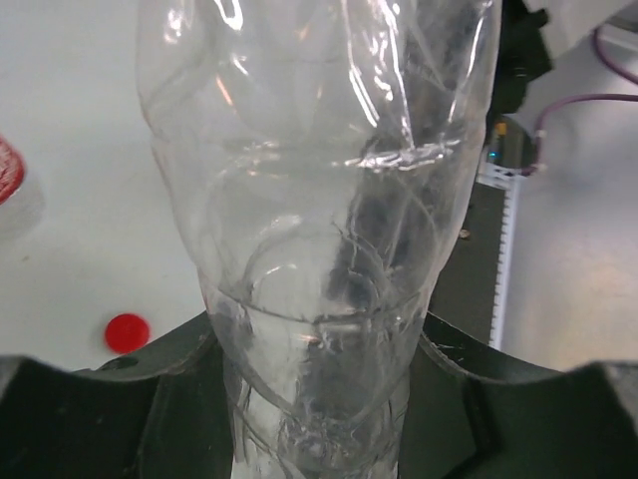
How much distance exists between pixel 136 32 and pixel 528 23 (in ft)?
1.30

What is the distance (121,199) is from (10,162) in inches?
3.34

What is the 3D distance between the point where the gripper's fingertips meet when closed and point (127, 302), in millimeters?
234

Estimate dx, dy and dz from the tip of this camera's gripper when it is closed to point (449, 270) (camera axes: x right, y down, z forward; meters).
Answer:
(0.120, 0.009, 0.215)

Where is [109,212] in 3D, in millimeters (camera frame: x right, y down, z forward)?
(-191, -27, 346)

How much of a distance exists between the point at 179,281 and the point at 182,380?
0.28 m

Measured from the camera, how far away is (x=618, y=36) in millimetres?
547

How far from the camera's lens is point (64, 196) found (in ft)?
1.14

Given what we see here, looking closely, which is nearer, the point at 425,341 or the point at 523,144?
the point at 425,341

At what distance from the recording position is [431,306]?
0.35 m

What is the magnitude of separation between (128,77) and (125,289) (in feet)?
0.76

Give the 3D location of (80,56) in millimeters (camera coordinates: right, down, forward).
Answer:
(-256, -196, 407)

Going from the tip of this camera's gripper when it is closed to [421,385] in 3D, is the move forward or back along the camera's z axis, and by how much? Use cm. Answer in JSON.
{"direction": "back", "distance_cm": 6.6}

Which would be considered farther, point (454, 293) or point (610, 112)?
point (610, 112)

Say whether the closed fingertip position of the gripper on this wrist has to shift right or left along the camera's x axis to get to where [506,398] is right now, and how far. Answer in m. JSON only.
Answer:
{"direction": "right", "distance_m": 0.024}

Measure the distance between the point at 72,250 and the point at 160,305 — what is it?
0.09m

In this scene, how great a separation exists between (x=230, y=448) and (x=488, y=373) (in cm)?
7.6

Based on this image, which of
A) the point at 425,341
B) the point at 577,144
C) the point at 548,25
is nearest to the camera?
the point at 425,341

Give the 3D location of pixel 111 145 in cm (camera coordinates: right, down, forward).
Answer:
(-20.3, -9.4, 37.2)

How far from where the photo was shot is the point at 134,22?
435 mm

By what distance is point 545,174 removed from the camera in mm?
433

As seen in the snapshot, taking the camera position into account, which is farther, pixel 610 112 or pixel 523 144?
pixel 610 112

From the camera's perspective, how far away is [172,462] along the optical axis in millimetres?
72

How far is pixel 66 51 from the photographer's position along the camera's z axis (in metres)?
0.41

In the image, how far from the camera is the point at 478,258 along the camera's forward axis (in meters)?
0.37

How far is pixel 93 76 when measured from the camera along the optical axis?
0.40 metres

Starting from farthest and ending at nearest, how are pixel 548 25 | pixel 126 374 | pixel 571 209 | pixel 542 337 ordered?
pixel 571 209 → pixel 542 337 → pixel 548 25 → pixel 126 374
